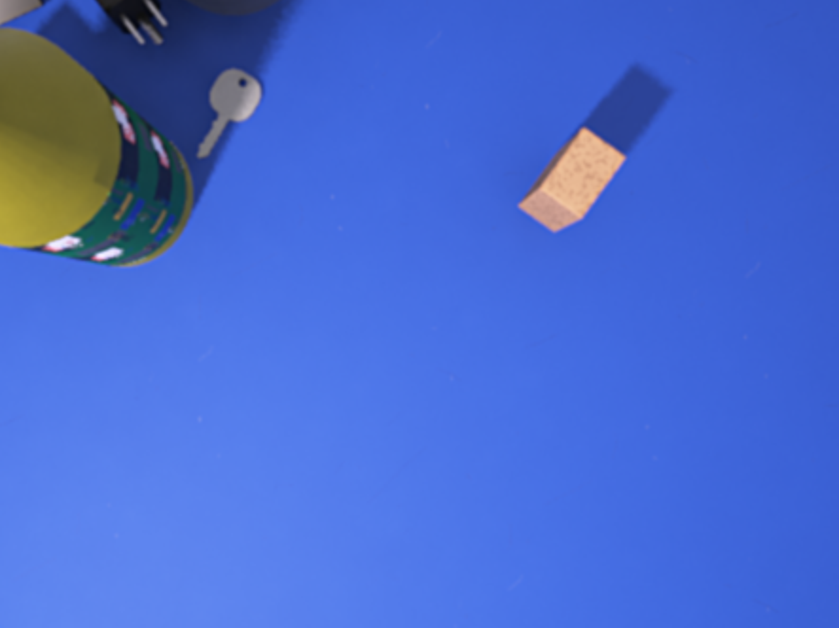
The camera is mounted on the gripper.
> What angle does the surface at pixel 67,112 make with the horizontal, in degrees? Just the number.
63
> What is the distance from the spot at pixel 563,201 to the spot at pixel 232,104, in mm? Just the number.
160
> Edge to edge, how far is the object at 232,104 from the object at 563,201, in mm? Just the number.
128
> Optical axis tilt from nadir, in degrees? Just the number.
3
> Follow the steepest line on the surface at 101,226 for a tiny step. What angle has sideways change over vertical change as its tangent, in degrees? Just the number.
0
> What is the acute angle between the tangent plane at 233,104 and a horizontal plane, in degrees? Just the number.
0
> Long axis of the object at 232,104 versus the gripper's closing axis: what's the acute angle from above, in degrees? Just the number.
58
